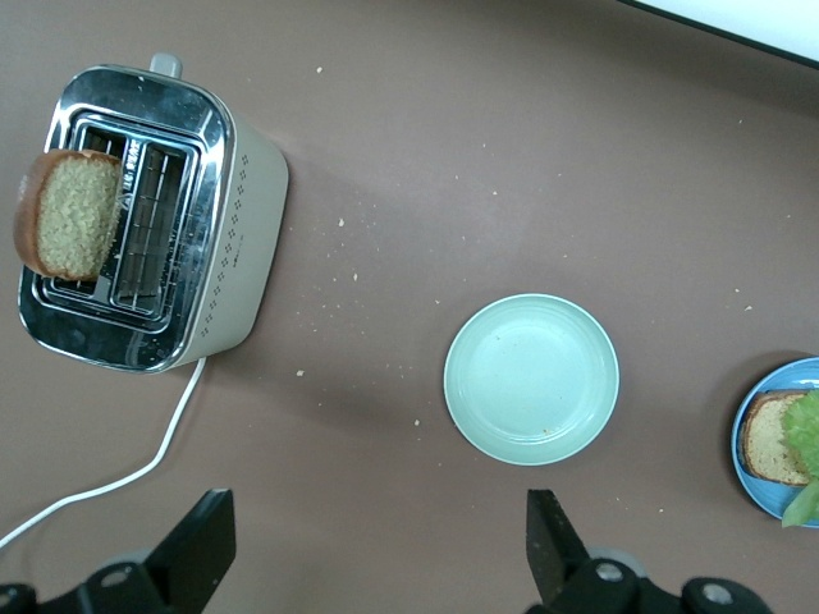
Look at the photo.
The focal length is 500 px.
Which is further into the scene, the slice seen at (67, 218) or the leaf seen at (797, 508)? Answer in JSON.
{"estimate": "leaf"}
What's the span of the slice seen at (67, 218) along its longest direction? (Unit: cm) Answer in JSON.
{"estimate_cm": 9.9}
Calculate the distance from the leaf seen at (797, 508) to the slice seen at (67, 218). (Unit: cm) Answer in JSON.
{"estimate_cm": 79.2}
